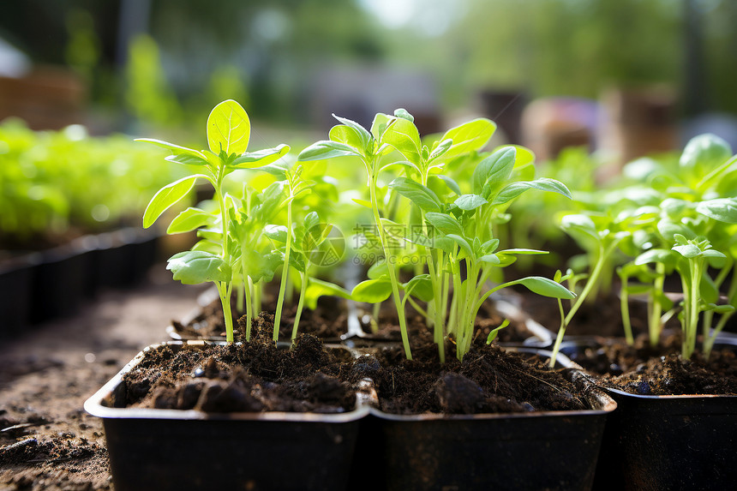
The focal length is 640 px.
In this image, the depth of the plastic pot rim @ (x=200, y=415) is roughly seven inches.
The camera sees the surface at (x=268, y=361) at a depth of eight inches.
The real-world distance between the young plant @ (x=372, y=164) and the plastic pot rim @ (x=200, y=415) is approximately four inches.
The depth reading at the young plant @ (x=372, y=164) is nine inches.
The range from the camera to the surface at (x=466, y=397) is eight inches.
